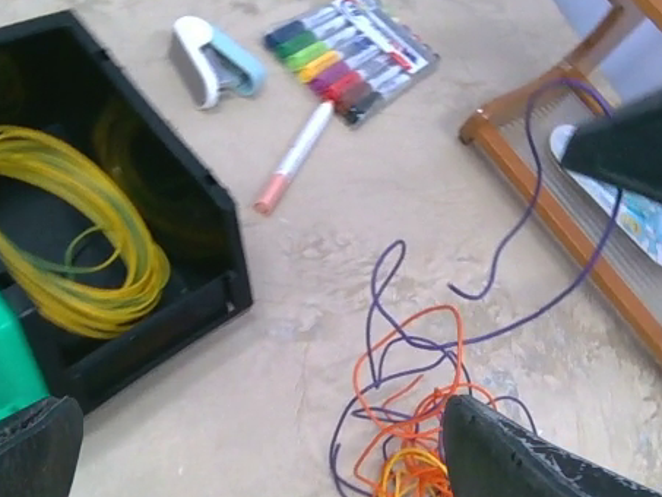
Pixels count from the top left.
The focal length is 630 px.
From where the picture was taken, the small white-blue stapler is about 43.4 cm away.
To fit around the small white-blue stapler, the fingers should spread 4.7 cm.
Comparing how far the pen at 279,181 and the black bin at 25,73 are from the camera, the nearer is the black bin.
